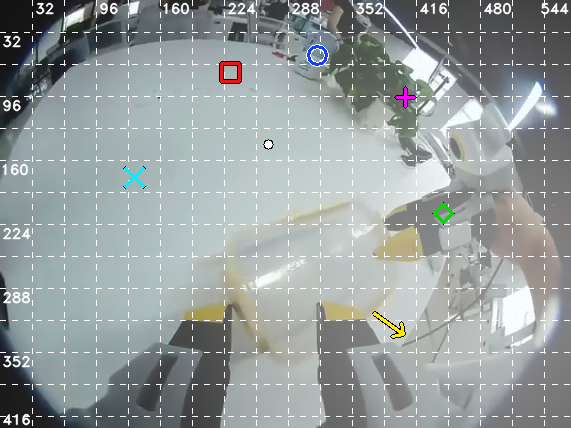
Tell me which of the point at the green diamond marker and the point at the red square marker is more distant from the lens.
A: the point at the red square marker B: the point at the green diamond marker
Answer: A: the point at the red square marker
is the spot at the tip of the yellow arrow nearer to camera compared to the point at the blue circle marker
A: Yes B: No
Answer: A: Yes
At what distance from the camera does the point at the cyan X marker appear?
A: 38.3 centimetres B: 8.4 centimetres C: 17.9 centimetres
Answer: C: 17.9 centimetres
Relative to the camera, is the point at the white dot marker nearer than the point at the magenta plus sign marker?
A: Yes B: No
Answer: A: Yes
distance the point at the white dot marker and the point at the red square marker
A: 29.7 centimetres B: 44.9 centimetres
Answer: A: 29.7 centimetres
